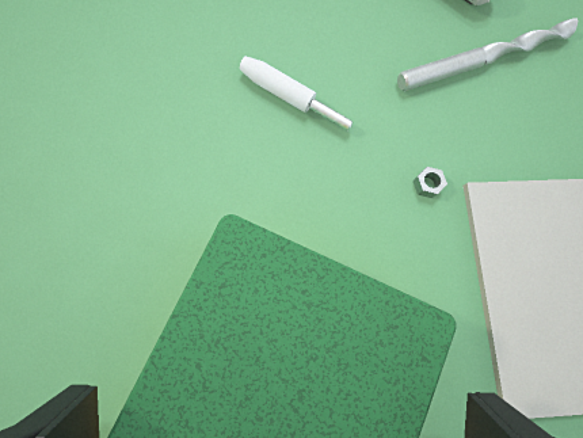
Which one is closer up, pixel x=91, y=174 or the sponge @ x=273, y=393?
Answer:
The sponge @ x=273, y=393 sits closer.
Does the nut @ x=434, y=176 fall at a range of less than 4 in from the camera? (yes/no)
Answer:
No.
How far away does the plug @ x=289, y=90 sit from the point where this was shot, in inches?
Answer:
Close to 5.4 in.
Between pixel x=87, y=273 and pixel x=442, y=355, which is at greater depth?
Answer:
Looks like pixel x=87, y=273.
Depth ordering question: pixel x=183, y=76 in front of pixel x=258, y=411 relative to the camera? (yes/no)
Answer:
No.
